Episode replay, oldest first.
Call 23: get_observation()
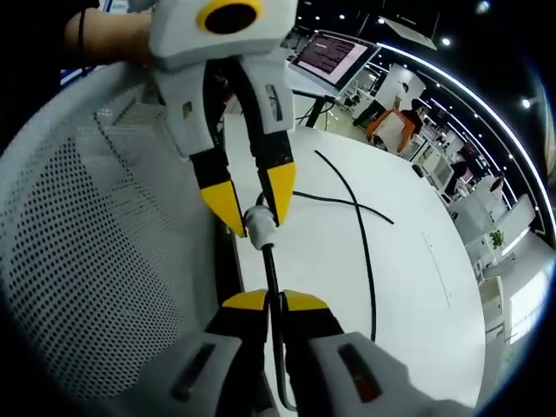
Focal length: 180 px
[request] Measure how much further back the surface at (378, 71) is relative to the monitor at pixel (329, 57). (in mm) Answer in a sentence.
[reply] The additional distance from the camera to the surface at (378, 71), beyond the monitor at pixel (329, 57), is 2996 mm.
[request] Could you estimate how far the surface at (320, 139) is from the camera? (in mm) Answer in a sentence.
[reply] From where the picture was taken, the surface at (320, 139) is about 560 mm away.
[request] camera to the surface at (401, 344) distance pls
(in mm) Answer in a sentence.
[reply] The estimated depth of the surface at (401, 344) from the camera is 222 mm.
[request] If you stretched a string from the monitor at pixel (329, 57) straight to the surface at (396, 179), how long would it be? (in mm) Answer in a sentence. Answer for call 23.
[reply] The distance of the monitor at pixel (329, 57) from the surface at (396, 179) is about 538 mm.
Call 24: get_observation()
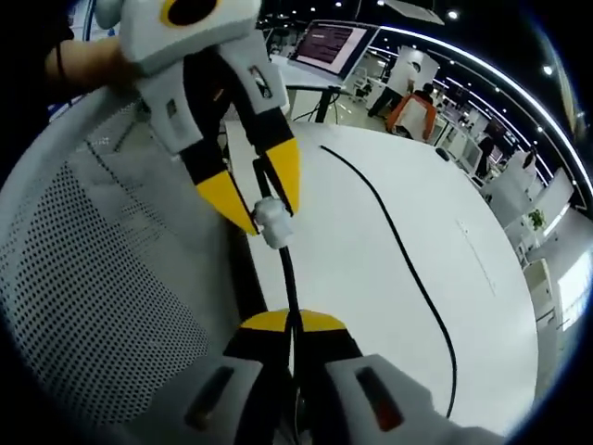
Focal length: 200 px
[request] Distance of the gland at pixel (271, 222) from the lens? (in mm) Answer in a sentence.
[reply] The gland at pixel (271, 222) is at a depth of 118 mm.
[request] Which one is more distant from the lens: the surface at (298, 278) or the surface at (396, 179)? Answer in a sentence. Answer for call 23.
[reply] Between the surface at (298, 278) and the surface at (396, 179), the more distant from the lens is the surface at (396, 179).
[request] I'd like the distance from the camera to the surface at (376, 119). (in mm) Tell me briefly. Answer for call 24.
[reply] The surface at (376, 119) is at a depth of 3390 mm.
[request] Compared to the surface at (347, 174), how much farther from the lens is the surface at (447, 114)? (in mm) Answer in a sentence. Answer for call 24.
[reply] The additional distance from the camera to the surface at (447, 114), beyond the surface at (347, 174), is 1978 mm.
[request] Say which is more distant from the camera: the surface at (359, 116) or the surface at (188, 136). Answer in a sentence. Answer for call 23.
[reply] Out of the surface at (359, 116) and the surface at (188, 136), the one further from the camera is the surface at (359, 116).
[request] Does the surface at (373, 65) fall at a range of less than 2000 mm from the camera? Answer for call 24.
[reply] No.
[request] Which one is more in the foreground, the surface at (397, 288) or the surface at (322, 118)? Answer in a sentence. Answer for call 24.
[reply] In the comparison between the surface at (397, 288) and the surface at (322, 118), the closer to the camera is the surface at (397, 288).
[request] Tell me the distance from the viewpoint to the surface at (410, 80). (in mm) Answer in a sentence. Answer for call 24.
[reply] The estimated depth of the surface at (410, 80) from the camera is 2248 mm.
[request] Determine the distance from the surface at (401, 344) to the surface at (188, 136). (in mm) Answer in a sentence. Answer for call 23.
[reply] Between the surface at (401, 344) and the surface at (188, 136), the distance is 441 mm.
